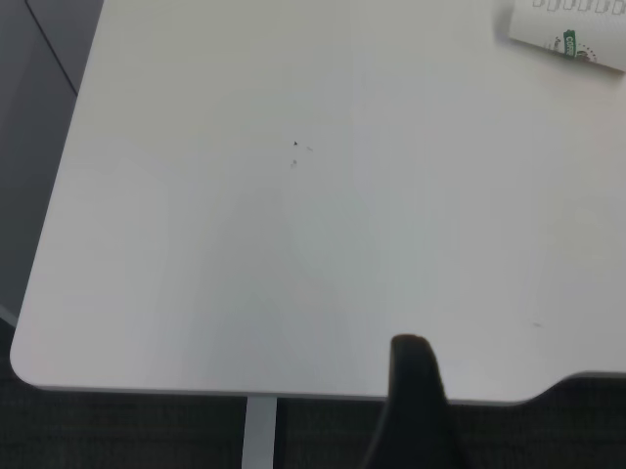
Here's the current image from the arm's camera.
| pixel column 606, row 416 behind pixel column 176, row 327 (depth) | 86.3 cm |
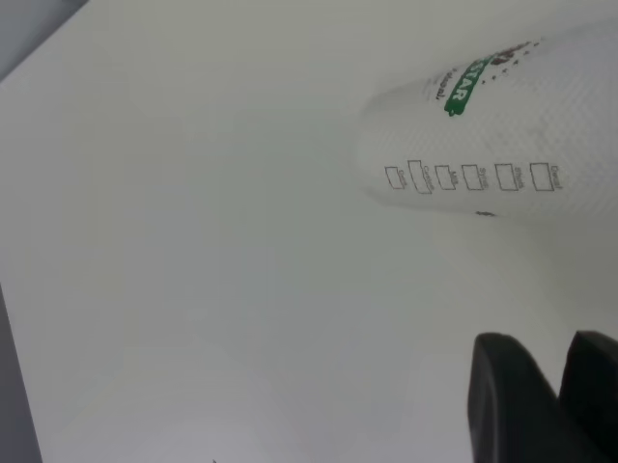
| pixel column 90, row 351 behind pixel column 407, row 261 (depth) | 16.7 cm |
